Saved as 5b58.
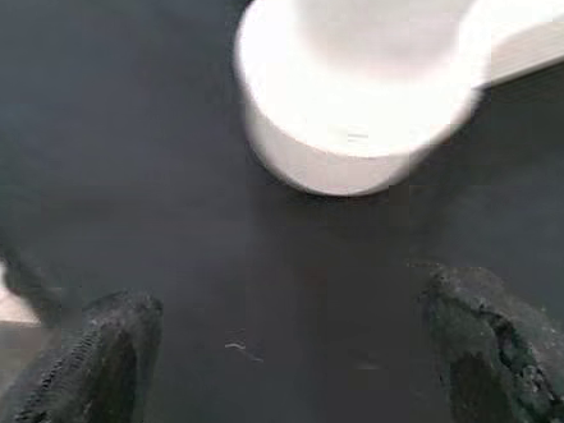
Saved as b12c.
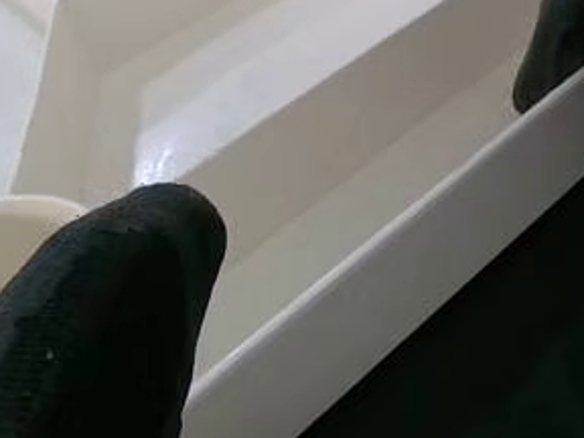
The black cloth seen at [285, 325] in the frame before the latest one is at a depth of 7 in.
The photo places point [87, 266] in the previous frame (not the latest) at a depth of 7 in.
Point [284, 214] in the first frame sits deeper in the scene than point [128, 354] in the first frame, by 4 in.
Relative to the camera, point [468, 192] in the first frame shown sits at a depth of 7 in.
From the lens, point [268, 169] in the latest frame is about 8 in away.
